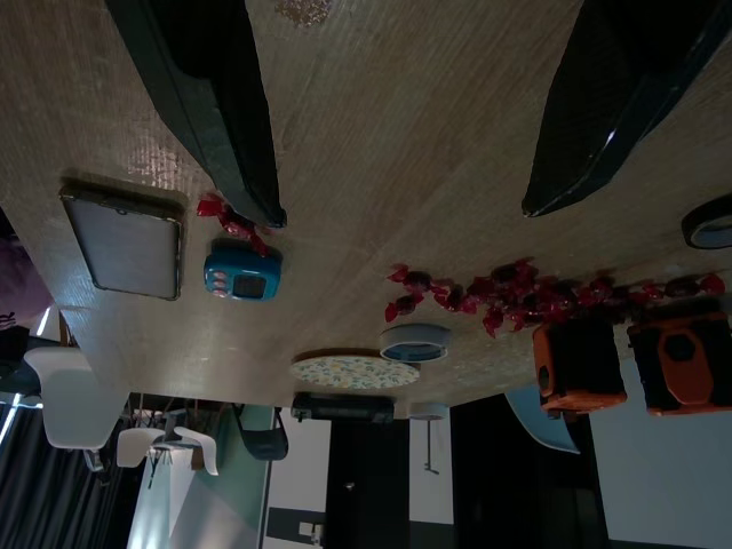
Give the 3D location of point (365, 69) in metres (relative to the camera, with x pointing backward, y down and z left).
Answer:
(-0.192, -0.088, 0.000)

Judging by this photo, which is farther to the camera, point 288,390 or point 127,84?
point 288,390

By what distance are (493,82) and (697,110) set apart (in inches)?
3.85

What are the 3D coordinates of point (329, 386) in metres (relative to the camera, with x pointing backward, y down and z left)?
(-0.778, 0.180, 0.061)

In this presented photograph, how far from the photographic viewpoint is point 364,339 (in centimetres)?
54.7

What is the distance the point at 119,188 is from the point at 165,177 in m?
0.034

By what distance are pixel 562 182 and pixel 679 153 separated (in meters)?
0.195

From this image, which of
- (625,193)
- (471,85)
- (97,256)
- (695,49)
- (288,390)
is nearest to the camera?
(695,49)

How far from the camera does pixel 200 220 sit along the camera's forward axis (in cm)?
30.7

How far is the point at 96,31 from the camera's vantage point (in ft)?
0.588

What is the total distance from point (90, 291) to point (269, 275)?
0.204 metres

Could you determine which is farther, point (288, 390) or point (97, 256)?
point (288, 390)

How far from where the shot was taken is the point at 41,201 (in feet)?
0.958

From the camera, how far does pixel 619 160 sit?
0.078 m

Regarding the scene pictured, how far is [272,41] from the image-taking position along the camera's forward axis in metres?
0.180

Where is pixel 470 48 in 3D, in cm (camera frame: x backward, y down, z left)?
(-18.1, -9.2, -4.2)

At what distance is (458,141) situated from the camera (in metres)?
0.230

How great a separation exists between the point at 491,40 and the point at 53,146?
0.226 metres

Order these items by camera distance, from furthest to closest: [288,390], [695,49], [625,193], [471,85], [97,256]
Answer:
[288,390] → [97,256] → [625,193] → [471,85] → [695,49]

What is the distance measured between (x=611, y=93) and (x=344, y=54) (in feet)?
0.450

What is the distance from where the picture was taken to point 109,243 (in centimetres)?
32.2

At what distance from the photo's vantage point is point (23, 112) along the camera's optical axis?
221 millimetres

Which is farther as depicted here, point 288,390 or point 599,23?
point 288,390
